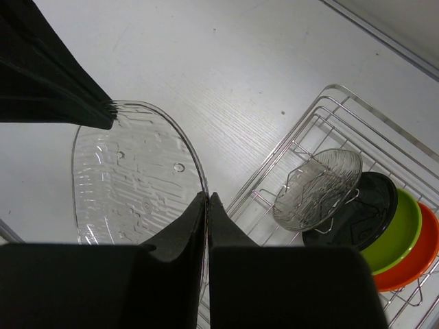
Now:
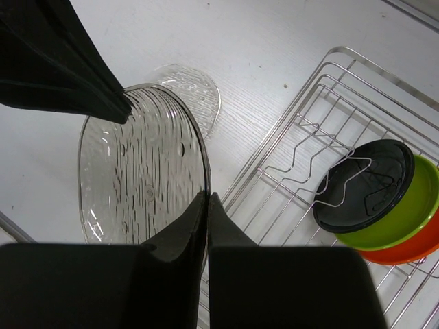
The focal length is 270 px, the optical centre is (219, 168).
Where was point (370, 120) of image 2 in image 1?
[360, 151]
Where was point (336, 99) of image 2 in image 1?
[330, 129]
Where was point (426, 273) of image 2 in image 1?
[405, 301]
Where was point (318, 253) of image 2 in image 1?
on the gripper
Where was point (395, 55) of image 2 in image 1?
[385, 92]
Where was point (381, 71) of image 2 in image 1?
[370, 108]
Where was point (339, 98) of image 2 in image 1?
[333, 128]
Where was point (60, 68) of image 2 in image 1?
moved
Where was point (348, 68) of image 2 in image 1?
[342, 103]
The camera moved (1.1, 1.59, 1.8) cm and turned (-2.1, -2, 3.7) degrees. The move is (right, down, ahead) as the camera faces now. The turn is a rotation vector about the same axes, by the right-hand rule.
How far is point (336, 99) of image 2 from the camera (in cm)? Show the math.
In image 1: (330, 129)
Lens distortion: small
Without the rotation = (330, 129) rotated by (2.1, 2, -3.7) degrees = (339, 111)
Shift in y = 111 - 99 = 12 px
Pixels from centre = 111 - 168 = -57 px
Depth = (focal length * move down - pixels from centre * move ahead) / shift = (270 * 1.59 - (-57) * 1.8) / 12 = (429.3 - (-102.6)) / 12 = 531.9 / 12 = 44.3 cm
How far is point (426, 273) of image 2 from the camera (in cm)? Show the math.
In image 1: (405, 301)
Lens distortion: small
Without the rotation = (405, 301) rotated by (2.1, 2, -3.7) degrees = (424, 280)
Shift in y = 280 - 273 = 7 px, too small to triangulate
Estimated depth ≈ 40.7 cm
